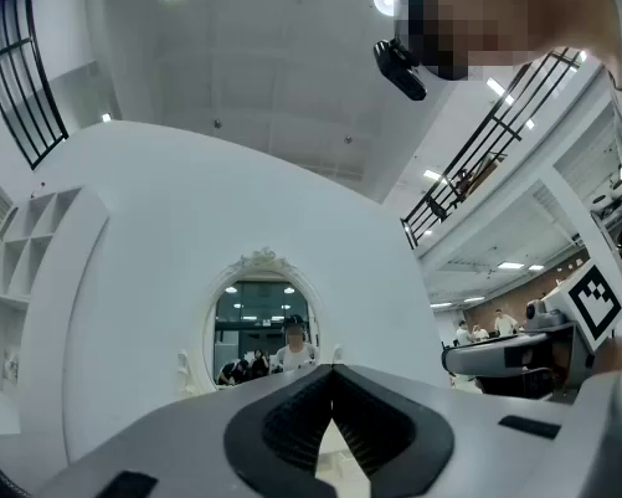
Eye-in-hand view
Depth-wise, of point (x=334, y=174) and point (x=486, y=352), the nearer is point (x=486, y=352).
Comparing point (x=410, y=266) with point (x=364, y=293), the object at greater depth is point (x=410, y=266).
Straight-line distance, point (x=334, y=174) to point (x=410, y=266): 423.0 cm.
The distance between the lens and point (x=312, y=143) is 413.9 cm.
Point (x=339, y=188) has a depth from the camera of 128.8 cm.
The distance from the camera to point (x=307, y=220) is 102.6 cm.
